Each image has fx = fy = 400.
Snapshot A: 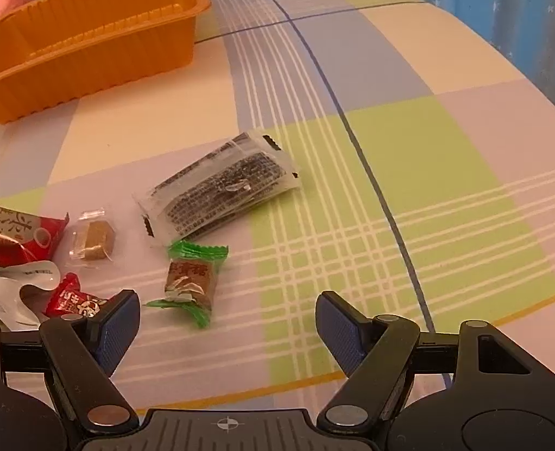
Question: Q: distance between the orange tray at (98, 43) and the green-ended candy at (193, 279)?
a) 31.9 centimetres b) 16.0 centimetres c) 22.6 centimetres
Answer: c

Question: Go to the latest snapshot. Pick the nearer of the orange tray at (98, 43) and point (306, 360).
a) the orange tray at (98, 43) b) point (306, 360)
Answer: b

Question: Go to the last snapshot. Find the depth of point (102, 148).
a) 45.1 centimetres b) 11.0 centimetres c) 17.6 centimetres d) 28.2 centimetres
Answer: d

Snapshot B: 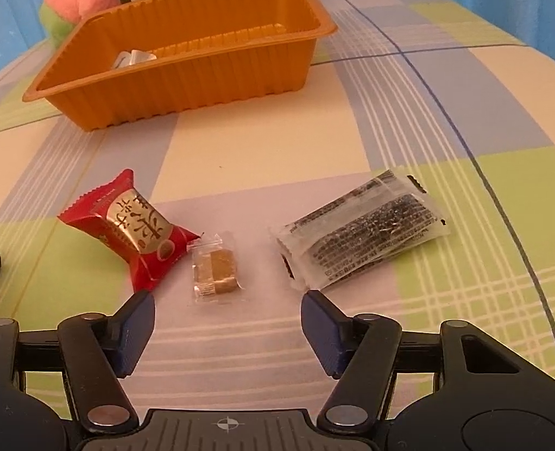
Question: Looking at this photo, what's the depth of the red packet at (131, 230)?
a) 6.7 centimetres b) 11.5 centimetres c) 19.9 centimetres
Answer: c

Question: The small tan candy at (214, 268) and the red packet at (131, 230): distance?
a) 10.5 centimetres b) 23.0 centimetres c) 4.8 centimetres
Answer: c

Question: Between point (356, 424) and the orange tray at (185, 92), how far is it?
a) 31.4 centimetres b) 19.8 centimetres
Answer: a

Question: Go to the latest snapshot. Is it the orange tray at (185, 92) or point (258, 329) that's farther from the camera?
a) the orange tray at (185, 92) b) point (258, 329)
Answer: a

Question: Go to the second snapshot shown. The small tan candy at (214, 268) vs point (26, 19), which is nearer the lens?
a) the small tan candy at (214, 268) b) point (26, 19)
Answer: a

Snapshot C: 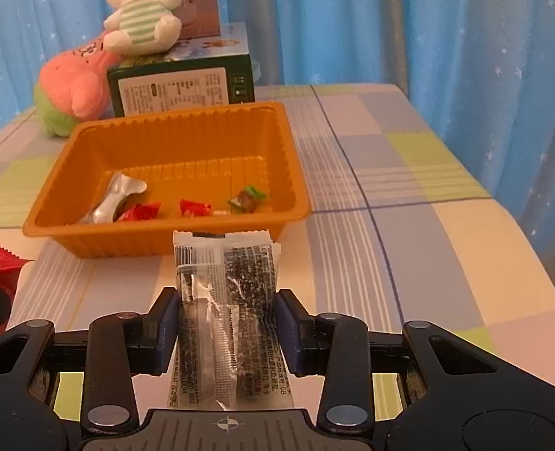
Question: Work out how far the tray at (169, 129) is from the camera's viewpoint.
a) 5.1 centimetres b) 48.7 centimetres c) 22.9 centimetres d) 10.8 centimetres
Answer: b

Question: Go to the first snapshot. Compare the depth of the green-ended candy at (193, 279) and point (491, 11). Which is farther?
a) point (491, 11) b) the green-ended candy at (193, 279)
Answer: a

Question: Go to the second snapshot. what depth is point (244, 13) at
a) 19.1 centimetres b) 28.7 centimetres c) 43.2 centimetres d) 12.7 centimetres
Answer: c

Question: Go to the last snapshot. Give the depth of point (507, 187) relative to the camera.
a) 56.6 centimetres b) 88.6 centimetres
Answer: b

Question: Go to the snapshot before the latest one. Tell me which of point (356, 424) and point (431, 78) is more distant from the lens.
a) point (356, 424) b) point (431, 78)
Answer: b

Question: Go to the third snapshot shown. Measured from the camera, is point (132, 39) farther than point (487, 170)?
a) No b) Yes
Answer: a

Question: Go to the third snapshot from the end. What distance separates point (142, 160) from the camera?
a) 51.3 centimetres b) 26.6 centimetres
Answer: b

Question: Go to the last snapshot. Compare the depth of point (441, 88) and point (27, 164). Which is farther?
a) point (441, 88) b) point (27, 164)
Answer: a

